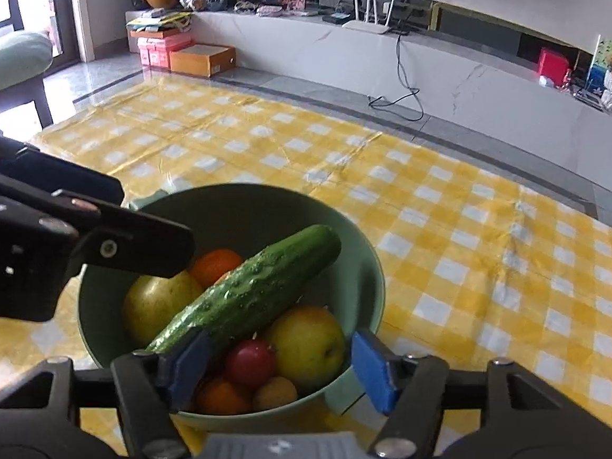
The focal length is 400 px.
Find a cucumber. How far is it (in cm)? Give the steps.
Position in the image: (256, 290)
Edge pixels: (228, 274), (266, 325)
Apparent size = sqrt((266 - 228)^2 + (325 - 274)^2) = 64 px
Actual size: about 3.8 cm
Distance = focal length * actual size / apparent size = 400 * 3.8 / 64 = 23.8 cm
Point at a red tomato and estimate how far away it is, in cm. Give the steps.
Position in the image: (250, 362)
Edge pixels: (237, 346), (264, 383)
Apparent size = sqrt((264 - 237)^2 + (383 - 346)^2) = 46 px
Actual size: about 2.6 cm
Distance = focal length * actual size / apparent size = 400 * 2.6 / 46 = 22.6 cm
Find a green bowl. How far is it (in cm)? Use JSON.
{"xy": [234, 214], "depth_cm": 32.2}
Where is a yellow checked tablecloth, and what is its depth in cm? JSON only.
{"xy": [523, 266], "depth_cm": 36.2}
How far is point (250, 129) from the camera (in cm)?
55.8
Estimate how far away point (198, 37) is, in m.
2.02
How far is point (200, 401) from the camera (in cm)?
22.2
